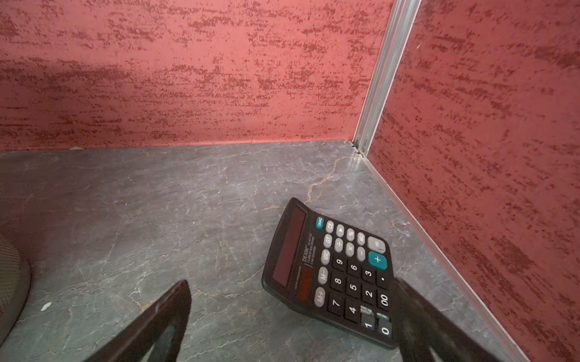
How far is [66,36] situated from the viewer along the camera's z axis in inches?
12.23

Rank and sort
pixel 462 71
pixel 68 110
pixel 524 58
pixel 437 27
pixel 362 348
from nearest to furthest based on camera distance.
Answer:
pixel 362 348
pixel 524 58
pixel 462 71
pixel 437 27
pixel 68 110

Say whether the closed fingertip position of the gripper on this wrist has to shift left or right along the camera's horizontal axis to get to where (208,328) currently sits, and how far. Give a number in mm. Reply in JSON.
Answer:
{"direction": "left", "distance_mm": 76}

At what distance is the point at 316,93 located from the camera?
0.444 meters

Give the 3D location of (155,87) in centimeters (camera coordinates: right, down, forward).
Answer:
(-24.1, -15.5, 37.4)

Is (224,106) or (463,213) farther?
(224,106)

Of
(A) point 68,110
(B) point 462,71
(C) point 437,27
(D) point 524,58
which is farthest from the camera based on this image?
(A) point 68,110

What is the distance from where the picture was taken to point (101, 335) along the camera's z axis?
0.188 metres

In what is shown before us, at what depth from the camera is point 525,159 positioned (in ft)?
0.757

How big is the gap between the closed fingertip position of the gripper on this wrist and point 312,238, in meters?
0.159

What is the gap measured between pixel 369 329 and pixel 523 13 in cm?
35.8

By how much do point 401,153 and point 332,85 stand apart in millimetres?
196

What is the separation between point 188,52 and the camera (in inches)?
13.91

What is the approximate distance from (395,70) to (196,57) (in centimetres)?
38.6

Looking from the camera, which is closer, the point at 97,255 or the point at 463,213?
the point at 97,255

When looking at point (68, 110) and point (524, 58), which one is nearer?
point (524, 58)

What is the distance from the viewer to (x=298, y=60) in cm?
39.5

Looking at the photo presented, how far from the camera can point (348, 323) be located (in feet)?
0.635

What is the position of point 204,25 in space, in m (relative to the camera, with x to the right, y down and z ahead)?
(-0.135, -0.234, 0.336)

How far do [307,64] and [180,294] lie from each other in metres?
0.416

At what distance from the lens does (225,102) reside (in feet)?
1.358

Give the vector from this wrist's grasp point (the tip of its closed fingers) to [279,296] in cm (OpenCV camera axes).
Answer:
(-0.7, 5.5, 9.9)

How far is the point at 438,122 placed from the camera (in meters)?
0.332

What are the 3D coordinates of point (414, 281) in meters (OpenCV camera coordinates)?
(0.155, 0.118, 0.247)

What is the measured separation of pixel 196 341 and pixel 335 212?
227 millimetres

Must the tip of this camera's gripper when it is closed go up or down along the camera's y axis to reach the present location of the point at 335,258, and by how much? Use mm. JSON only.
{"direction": "down", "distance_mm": 37}

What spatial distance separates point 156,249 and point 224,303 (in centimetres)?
11.1
